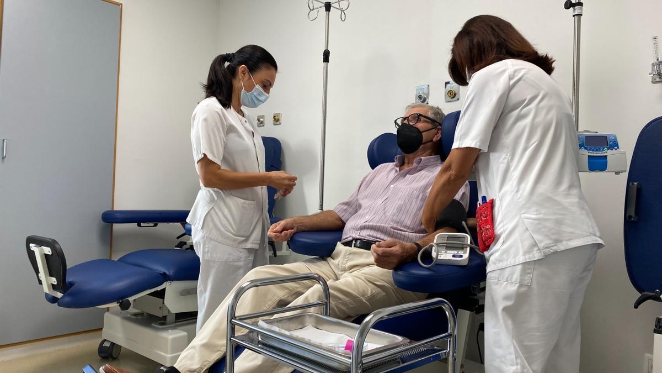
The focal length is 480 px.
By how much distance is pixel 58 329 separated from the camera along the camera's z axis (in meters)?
2.96

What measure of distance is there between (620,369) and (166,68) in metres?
3.24

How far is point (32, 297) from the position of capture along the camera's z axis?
112 inches

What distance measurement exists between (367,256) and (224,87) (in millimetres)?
1015

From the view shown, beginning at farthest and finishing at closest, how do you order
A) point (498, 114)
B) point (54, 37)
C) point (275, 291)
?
point (54, 37), point (275, 291), point (498, 114)

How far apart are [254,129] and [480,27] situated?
3.98 ft

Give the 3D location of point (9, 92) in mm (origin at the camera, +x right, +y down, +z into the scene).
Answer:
(-1843, -541, 2779)

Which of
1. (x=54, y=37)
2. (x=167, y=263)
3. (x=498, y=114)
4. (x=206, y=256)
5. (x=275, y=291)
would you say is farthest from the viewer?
(x=54, y=37)

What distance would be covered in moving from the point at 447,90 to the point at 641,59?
81cm

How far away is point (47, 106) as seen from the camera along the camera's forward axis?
9.53 feet

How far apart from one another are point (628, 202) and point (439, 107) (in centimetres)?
100

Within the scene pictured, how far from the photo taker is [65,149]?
297cm

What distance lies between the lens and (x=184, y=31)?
12.0ft

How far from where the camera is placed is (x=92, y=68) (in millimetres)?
3104

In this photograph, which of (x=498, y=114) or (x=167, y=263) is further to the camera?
(x=167, y=263)

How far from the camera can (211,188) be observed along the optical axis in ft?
6.82

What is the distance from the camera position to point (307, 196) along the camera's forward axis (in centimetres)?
312

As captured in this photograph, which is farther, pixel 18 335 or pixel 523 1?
pixel 18 335

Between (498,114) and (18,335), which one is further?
(18,335)

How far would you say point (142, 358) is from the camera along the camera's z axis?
9.03 ft

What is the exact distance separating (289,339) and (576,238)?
2.53ft

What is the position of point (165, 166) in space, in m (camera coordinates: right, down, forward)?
(-1.20, -0.15, 3.50)

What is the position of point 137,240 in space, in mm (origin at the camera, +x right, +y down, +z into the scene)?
(-1333, 373, 3340)
